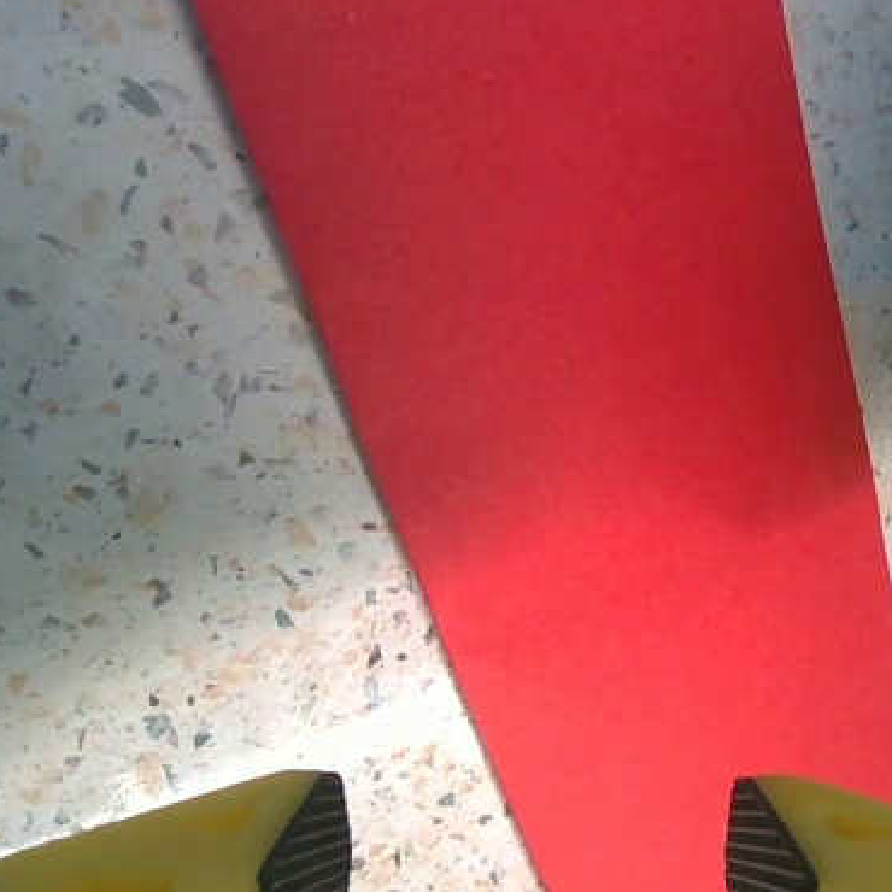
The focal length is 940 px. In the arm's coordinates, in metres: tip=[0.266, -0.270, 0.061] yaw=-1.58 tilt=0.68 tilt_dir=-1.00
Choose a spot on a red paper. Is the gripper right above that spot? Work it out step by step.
Red paper: pixel (517, 112)
Going straight down, the gripper lands at: (343, 675)
Error right in the image ≈ 0.028 m
Error up in the image ≈ 0.081 m
Image right, in the arm's axes = (cos(yaw), sin(yaw)) = (cos(-1.58), sin(-1.58)) = (-0.009, -1.000)
Image up, in the arm's axes = (-sin(yaw), cos(yaw)) = (1.000, -0.009)
Move = error right × image right + error up × image up = 0.028 × (-0.009, -1.000) + 0.081 × (1.000, -0.009) = (0.081, -0.029) m
New position = tip + move = (0.266, -0.270) + (0.081, -0.029) = (0.347, -0.299) m
Distance to move = √(0.081² + (-0.029)²) = 0.086 m
Lined up (within 0.02 m)? 0.086 ≥ 0.02, so no
